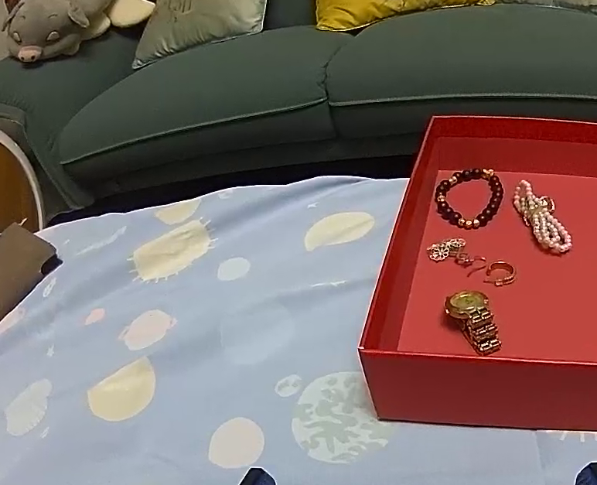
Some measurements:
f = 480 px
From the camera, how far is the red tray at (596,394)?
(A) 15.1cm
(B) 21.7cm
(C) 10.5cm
A
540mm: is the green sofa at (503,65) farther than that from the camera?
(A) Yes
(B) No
A
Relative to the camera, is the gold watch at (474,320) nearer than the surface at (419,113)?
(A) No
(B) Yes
B
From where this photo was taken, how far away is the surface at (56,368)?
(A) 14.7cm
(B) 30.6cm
B
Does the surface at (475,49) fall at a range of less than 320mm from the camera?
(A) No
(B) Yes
A
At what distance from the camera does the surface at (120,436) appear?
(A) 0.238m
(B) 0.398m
A
